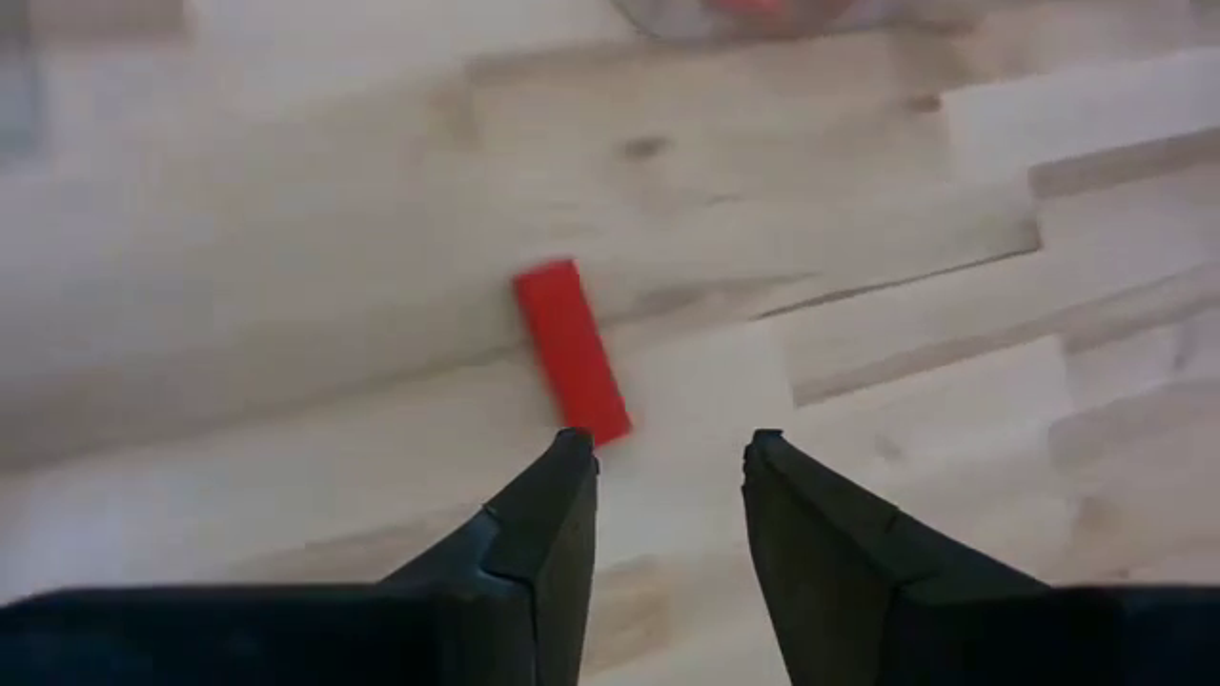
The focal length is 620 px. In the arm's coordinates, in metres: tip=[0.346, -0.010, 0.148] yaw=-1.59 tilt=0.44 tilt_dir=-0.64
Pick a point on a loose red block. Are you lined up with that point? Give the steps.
Loose red block: at (570, 351)
Where the gripper would land: (544, 396)
Offset right in the picture ≈ 0.008 m
Offset up in the picture ≈ 0.019 m
Picture right, in the arm's axes = (cos(yaw), sin(yaw)) = (cos(-1.59), sin(-1.59)) = (-0.019, -1.000)
Picture up, in the arm's axes = (-sin(yaw), cos(yaw)) = (1.000, -0.019)
Move = offset right * picture right + offset up * picture up = 0.008 * (-0.019, -1.000) + 0.019 * (1.000, -0.019) = (0.019, -0.008) m
Goal = tip + move = (0.346, -0.010) + (0.019, -0.008) = (0.365, -0.018) m
Length of the move = sqrt(0.019^2 + (-0.008)^2) = 0.021 m
Lined up (within 0.02 m)? 0.021 >= 0.02, so no
